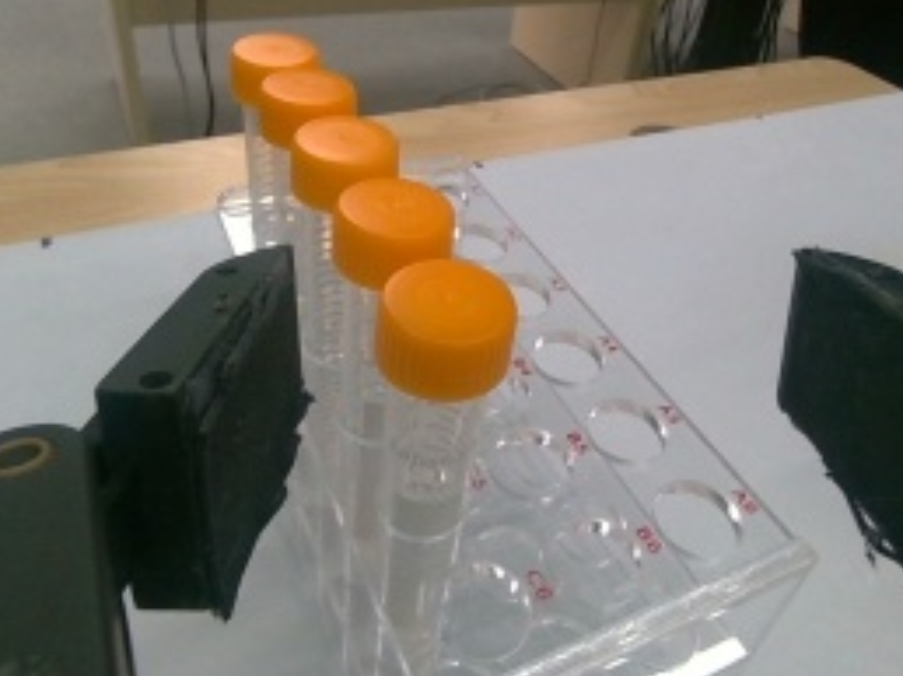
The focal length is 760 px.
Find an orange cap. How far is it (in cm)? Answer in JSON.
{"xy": [446, 309], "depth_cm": 11.1}
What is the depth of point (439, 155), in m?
0.434
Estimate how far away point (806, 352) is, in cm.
11.1
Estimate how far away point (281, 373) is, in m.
0.091
